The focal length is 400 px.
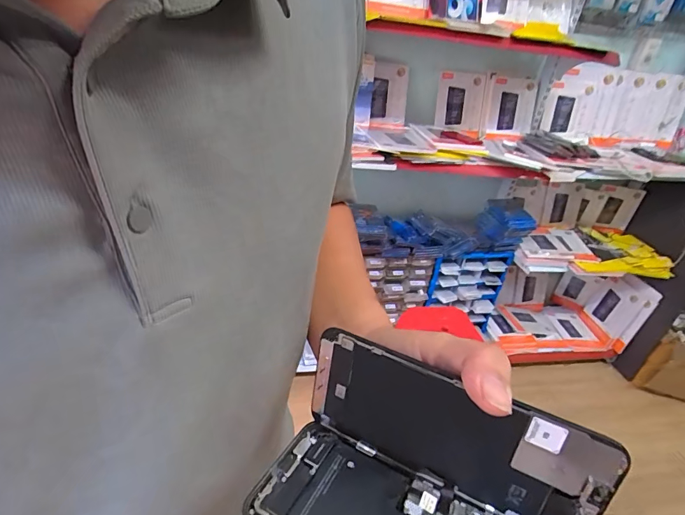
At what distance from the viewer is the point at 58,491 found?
206 millimetres

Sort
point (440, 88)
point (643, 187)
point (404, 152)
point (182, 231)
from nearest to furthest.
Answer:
point (182, 231)
point (404, 152)
point (440, 88)
point (643, 187)

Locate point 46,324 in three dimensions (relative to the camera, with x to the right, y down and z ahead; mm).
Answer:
(-125, 28, 167)

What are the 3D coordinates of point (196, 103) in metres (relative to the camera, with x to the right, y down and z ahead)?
(-0.067, -0.070, 0.180)

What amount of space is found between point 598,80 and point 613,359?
1305 mm

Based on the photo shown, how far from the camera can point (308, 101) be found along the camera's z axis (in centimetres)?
23.0

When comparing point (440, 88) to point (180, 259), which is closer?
point (180, 259)

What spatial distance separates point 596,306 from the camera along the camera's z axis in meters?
1.987

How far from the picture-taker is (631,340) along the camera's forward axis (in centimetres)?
183.6

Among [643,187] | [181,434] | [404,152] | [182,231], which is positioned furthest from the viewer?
[643,187]

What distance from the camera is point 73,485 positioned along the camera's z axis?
0.209 m

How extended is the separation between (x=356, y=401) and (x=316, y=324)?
8.4cm

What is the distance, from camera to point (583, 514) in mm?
191

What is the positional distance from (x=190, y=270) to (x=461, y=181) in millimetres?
1688

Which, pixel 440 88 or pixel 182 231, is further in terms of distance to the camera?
pixel 440 88

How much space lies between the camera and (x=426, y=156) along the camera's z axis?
4.242 ft

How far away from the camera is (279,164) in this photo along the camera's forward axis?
218 millimetres

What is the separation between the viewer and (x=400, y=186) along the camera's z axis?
1.791 m

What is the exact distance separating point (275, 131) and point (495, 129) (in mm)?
1557

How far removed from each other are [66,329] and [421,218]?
1523mm

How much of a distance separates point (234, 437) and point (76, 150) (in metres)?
0.214

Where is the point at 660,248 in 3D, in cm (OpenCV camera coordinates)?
(136.9, -3.7, 170.4)
